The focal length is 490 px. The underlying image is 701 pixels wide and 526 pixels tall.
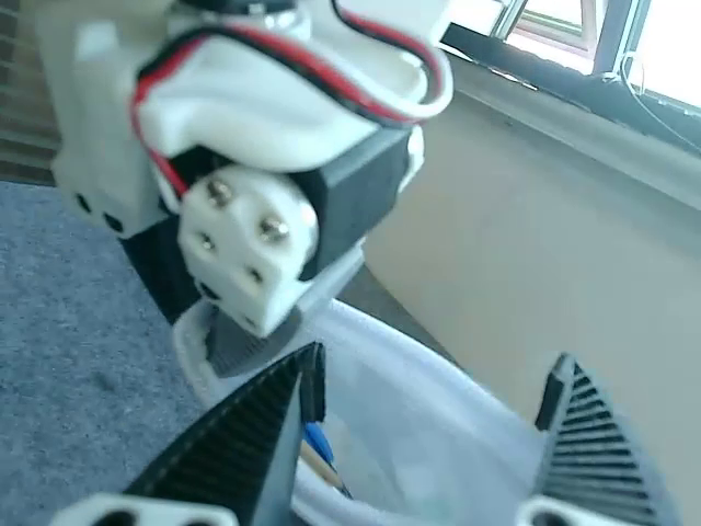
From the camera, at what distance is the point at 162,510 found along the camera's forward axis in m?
0.071

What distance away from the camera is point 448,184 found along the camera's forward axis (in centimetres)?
52.3

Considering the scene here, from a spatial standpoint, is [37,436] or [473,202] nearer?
[37,436]

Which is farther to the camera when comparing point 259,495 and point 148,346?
point 148,346

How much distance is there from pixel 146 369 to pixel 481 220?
32.9 centimetres

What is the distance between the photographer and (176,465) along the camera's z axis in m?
0.083

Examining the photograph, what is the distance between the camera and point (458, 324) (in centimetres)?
51.8

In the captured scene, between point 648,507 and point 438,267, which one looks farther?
point 438,267

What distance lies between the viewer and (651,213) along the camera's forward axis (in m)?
0.376

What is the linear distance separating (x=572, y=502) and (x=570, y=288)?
38.0 cm

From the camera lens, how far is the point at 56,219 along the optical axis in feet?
1.419

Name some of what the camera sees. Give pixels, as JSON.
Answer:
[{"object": "pouch", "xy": [428, 439]}]

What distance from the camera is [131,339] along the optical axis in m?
0.349

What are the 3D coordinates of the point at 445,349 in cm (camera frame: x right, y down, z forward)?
(8.8, 9.2, 53.1)

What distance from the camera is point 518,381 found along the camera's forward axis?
0.467 metres

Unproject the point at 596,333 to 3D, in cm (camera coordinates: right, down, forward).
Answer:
(19.3, 5.8, 41.1)

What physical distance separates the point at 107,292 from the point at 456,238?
327mm

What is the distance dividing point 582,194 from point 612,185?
0.025 m
